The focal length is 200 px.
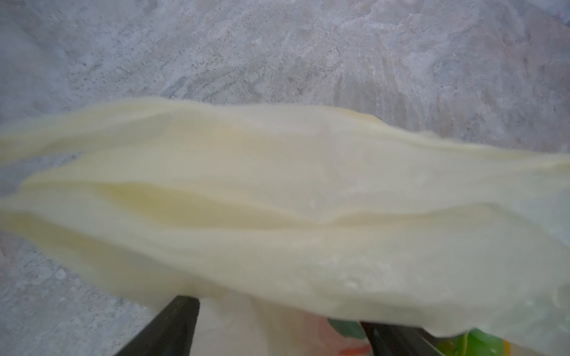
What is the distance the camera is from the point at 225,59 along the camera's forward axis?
177 millimetres

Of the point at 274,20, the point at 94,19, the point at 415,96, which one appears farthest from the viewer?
the point at 415,96

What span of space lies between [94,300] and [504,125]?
457mm

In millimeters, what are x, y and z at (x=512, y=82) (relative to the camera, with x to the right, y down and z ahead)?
(318, -127, 274)

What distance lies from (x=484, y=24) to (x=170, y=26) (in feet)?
1.304

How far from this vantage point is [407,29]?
0.238 m

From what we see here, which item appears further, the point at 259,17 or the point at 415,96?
the point at 415,96

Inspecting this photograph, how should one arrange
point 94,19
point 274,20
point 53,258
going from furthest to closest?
point 274,20 > point 94,19 > point 53,258

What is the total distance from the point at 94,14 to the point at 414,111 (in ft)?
1.009

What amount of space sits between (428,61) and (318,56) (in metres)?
0.145

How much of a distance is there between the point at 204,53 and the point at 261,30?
59 mm

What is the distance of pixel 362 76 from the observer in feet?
0.698

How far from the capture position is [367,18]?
0.735ft

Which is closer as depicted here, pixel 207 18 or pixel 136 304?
pixel 136 304

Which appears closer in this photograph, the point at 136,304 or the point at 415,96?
the point at 136,304

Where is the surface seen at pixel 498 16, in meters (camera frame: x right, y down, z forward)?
(0.309, -0.220, 0.284)

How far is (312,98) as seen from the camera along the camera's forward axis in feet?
0.637

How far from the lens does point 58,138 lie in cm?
14.0

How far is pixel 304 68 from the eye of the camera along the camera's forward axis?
0.196 m

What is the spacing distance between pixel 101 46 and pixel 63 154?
3.24 inches

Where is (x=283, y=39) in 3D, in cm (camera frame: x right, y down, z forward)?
(0.3, -13.0, 19.4)

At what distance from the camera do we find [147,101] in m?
0.156

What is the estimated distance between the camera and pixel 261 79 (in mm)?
184
